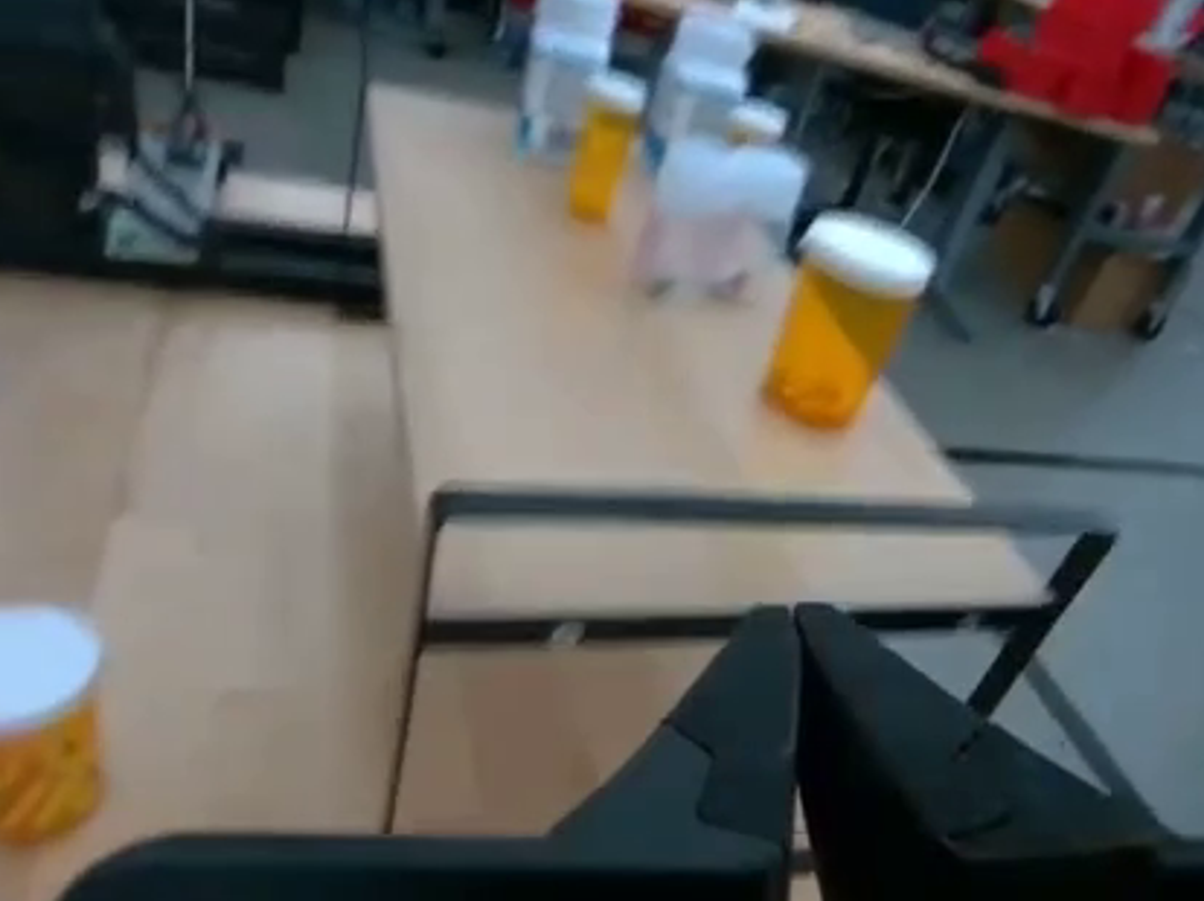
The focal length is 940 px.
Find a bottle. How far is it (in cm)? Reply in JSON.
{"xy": [617, 94], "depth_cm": 41.1}
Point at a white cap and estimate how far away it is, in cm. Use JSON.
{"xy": [4, 672], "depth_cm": 26.8}
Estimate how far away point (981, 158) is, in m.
3.052
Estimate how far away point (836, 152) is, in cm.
360.7
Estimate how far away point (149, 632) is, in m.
0.370
